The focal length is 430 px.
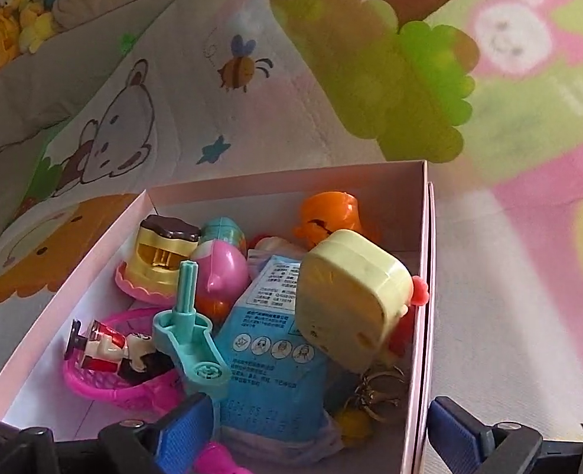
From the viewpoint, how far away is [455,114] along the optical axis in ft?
1.164

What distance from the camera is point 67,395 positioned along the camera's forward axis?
7.66 inches

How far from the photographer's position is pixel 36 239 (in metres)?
0.493

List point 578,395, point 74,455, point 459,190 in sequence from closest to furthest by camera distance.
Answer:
point 74,455 < point 578,395 < point 459,190

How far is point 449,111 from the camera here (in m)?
0.358

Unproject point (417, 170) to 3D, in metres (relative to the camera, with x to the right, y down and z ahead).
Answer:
(0.069, -0.038, 0.237)

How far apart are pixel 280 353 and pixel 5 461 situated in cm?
11.9

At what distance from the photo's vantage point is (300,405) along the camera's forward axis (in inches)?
6.30

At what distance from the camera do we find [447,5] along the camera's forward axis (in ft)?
1.207

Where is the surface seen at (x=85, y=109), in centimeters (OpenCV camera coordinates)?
(-37.2, -24.1, 71.8)

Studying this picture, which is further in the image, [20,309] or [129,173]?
[129,173]

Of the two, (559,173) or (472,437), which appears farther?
(559,173)

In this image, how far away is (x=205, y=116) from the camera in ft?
1.716

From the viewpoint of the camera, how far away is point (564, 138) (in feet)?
0.972

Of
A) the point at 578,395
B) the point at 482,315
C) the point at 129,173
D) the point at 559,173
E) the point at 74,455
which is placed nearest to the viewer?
the point at 74,455

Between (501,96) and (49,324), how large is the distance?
1.215 feet

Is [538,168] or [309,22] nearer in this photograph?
[538,168]

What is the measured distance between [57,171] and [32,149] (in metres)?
0.582

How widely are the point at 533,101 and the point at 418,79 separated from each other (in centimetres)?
10.6

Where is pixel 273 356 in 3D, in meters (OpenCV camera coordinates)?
(-0.008, 0.048, 0.173)

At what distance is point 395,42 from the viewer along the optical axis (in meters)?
0.391

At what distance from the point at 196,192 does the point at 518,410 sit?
22.6 centimetres

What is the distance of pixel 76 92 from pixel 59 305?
122.2 cm
